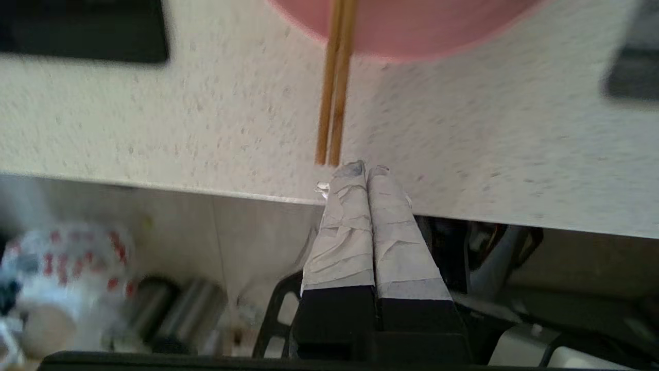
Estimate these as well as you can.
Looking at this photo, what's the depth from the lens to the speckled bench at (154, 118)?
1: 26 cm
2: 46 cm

1: 26 cm

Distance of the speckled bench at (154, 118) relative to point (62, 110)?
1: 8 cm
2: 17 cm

1: 8 cm

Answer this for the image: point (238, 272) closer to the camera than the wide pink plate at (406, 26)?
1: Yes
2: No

2: No

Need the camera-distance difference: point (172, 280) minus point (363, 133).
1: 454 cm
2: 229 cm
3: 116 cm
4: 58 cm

3: 116 cm

